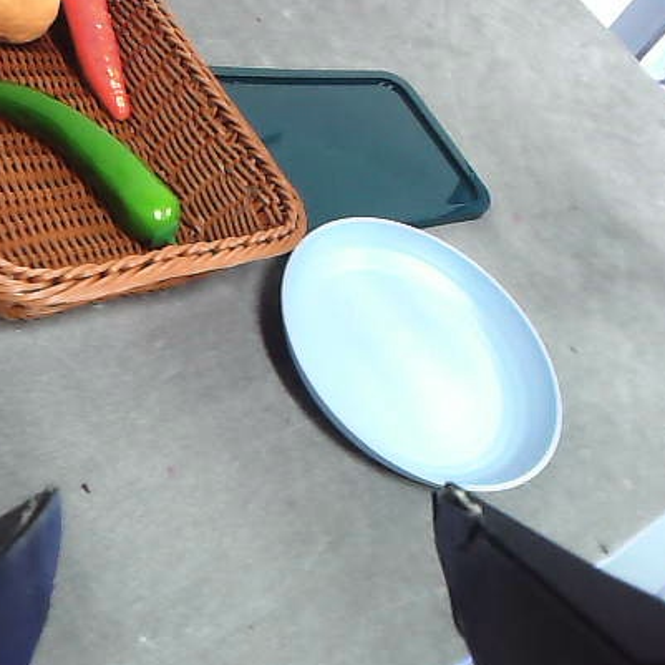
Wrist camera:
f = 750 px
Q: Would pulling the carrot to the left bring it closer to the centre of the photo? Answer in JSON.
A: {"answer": "no"}
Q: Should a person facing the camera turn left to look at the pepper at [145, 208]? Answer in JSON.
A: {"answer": "no"}
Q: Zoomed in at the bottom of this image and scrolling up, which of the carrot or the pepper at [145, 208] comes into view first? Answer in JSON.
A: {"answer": "the pepper"}
